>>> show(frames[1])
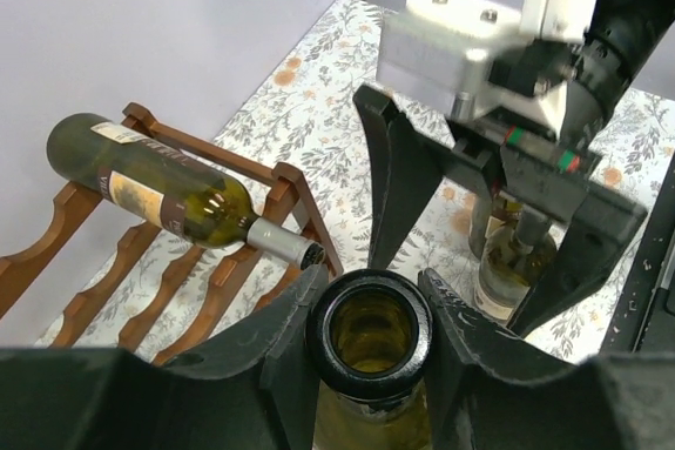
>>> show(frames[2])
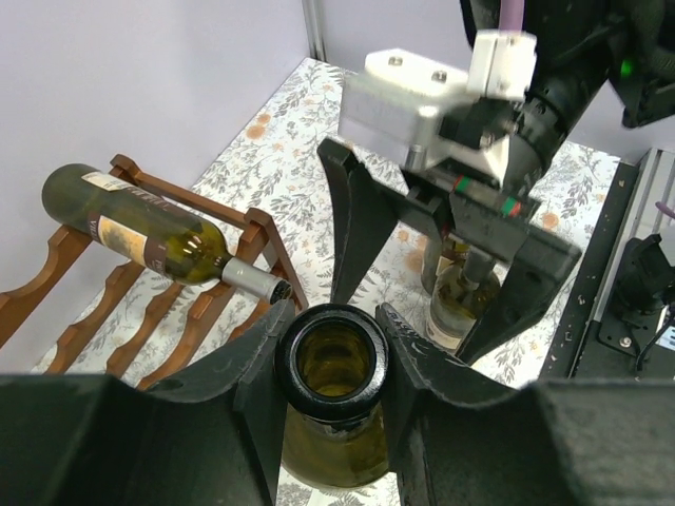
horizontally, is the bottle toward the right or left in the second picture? Left
